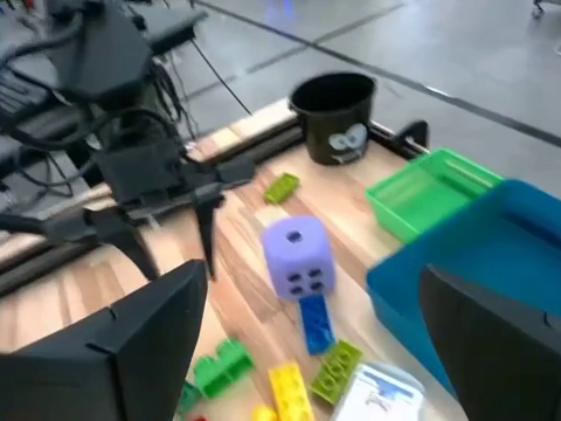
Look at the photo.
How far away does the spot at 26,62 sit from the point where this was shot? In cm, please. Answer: 100.1 centimeters.
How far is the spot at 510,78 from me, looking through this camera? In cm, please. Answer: 239.3 centimeters.
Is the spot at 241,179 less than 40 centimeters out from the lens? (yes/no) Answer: Yes.
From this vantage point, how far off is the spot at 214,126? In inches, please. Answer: 102.7 inches.
